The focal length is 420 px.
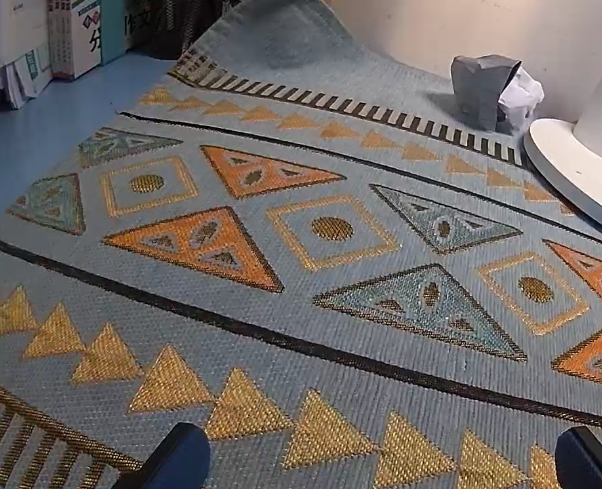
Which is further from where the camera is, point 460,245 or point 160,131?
point 160,131

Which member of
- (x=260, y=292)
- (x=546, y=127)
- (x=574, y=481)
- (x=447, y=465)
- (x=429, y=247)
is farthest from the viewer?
(x=546, y=127)

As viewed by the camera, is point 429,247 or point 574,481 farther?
point 429,247

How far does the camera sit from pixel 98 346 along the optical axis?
0.450 feet

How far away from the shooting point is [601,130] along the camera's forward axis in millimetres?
265

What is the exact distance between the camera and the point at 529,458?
113mm

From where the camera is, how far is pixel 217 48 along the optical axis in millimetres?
308

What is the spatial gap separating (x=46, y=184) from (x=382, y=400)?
0.21 metres

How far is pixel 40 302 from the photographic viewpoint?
0.15m

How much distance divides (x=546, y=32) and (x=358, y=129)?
0.22 m

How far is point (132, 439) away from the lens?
0.11 m

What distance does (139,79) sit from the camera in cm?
32.3

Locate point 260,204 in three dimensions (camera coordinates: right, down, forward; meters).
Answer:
(-0.020, -0.019, 0.201)

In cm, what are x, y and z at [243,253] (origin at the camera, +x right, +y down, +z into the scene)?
(-2.5, 0.3, 17.6)

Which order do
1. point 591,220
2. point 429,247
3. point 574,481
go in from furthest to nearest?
point 591,220 > point 429,247 > point 574,481

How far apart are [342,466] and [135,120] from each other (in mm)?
248

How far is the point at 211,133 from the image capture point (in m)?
0.25

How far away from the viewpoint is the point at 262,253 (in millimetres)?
176

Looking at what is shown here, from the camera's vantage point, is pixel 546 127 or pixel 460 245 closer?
pixel 460 245

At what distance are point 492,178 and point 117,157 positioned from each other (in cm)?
23.0

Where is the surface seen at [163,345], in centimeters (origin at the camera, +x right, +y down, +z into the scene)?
(-5.0, 3.4, 14.0)

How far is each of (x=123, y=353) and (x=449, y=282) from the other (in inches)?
5.35

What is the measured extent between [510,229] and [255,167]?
0.469ft
